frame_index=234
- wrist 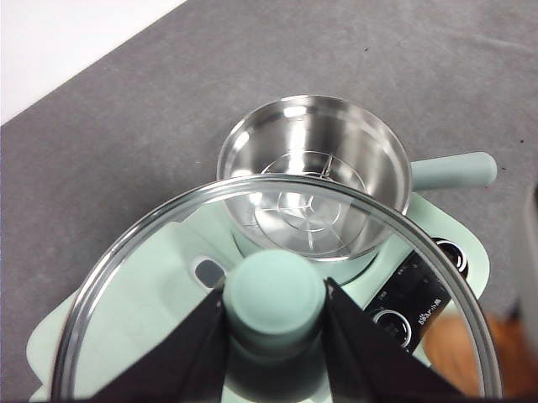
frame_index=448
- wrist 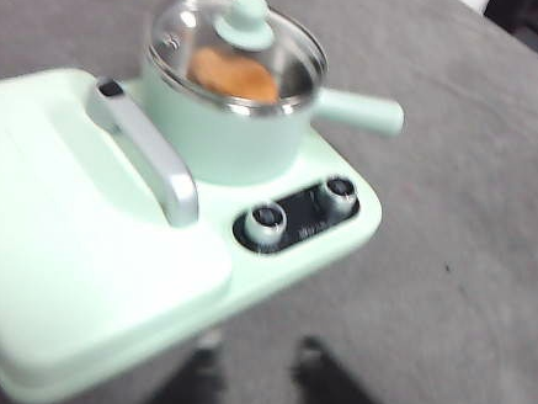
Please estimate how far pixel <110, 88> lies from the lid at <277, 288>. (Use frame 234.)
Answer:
524 mm
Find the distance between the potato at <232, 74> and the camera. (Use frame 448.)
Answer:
464 mm
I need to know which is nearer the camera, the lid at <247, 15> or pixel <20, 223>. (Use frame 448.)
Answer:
pixel <20, 223>
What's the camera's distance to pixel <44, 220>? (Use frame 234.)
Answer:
448 mm
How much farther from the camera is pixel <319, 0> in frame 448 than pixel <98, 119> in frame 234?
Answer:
381 mm
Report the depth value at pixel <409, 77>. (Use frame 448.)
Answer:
805 mm
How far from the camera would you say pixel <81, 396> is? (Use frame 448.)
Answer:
396 mm
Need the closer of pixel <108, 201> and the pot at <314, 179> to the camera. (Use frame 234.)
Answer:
the pot at <314, 179>
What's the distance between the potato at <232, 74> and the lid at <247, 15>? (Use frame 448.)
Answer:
47 mm
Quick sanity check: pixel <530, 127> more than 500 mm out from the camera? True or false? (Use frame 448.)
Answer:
true
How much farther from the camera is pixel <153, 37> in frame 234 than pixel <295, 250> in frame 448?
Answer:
128 mm
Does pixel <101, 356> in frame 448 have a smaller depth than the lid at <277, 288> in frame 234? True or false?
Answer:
false
